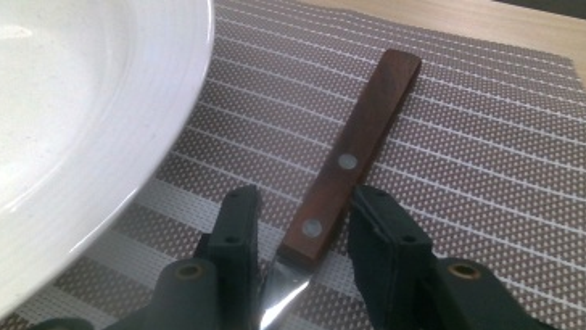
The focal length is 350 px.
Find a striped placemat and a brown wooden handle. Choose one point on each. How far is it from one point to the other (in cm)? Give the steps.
Striped placemat: pixel (488, 165), depth: about 12.2 cm
Brown wooden handle: pixel (319, 213), depth: about 10.5 cm
Gap in the image plane: about 6.4 cm
Depth gap = 12.2 - 10.5 = 1.7 cm
Distance = sqrt(gap in the image plane^2 + depth gap^2) = sqrt(6.4^2 + 1.7^2) = 6.6 cm
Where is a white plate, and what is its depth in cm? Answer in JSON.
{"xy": [68, 76], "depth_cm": 13.8}
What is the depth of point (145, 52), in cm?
11.3
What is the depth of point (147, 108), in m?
0.096
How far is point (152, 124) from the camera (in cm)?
9.1
